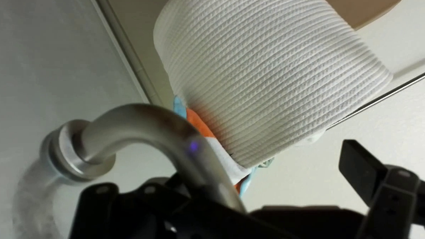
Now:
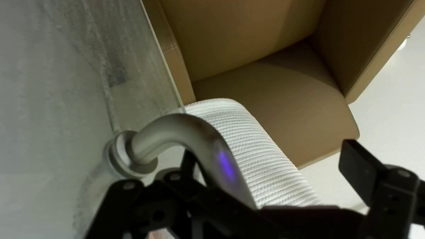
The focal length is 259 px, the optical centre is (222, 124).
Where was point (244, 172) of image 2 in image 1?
[311, 41]
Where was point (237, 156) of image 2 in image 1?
[299, 22]
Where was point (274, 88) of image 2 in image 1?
out of view
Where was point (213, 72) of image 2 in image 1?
out of view
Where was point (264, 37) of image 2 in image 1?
out of view
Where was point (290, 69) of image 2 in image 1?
out of view
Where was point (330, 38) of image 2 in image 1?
out of view
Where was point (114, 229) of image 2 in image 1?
on the gripper
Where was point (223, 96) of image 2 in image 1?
out of view
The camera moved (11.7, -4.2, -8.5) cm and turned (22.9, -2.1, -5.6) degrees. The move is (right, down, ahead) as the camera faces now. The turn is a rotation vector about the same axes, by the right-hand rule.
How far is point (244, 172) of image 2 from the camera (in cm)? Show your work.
Match in image 1: (311, 41)
Lens distortion: small
Corrected for the turn = (311, 41) rotated by (-22.9, 2.1, 5.6) degrees = (321, 156)
Parallax in x = 321 - 244 = 77 px
Pixels from centre = 321 - 222 = 99 px
Depth = (focal length * move right - pixels from centre * move ahead) / parallax = (259 * 11.7 - 99 * (-8.5)) / 77 = (3030.3 - (-841.5)) / 77 = 3871.8 / 77 = 50.3 cm
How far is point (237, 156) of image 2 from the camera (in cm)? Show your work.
Match in image 1: (299, 22)
Lens distortion: small
Corrected for the turn = (299, 22) rotated by (-22.9, 2.1, 5.6) degrees = (308, 138)
Parallax in x = 308 - 237 = 71 px
Pixels from centre = 308 - 222 = 86 px
Depth = (focal length * move right - pixels from centre * move ahead) / parallax = (259 * 11.7 - 86 * (-8.5)) / 71 = (3030.3 - (-731)) / 71 = 3761.3 / 71 = 53.0 cm
